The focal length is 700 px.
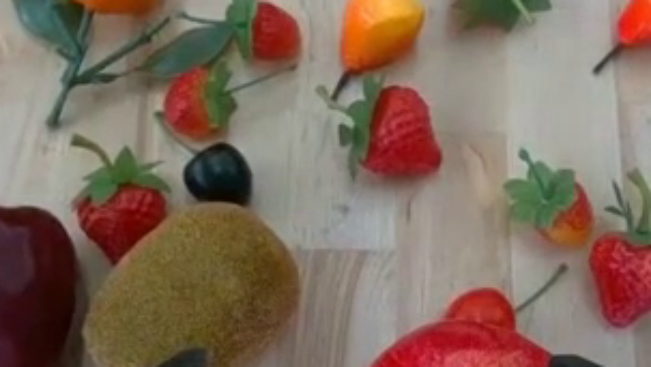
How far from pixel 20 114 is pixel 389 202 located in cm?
15.4

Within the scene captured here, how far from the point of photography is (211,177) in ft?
0.84

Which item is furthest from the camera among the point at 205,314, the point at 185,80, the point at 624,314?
the point at 185,80

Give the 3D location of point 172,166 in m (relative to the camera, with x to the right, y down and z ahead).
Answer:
(-0.060, -0.006, 0.276)

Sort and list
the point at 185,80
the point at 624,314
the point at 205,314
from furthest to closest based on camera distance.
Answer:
the point at 185,80
the point at 624,314
the point at 205,314

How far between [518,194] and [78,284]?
16.3cm

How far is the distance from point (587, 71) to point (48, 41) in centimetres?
22.0

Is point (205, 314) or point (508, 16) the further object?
point (508, 16)

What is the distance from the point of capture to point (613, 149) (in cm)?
27.2

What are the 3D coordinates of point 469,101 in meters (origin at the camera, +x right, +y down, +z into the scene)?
(0.057, -0.032, 0.281)

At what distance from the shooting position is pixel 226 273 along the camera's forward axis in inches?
8.33

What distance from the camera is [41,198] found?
0.900 feet

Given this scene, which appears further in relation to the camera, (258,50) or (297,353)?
(258,50)

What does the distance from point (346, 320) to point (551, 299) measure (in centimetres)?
7.6

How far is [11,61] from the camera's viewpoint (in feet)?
0.96

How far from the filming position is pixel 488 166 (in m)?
0.27

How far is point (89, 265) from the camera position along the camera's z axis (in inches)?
10.31

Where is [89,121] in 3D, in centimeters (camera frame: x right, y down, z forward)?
(-9.6, -2.5, 28.4)

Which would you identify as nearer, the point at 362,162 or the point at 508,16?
the point at 362,162

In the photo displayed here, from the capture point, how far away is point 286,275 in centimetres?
22.5

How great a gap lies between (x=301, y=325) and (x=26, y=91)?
15.0cm

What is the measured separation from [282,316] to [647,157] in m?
0.15

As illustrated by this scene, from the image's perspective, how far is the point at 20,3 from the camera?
297 mm
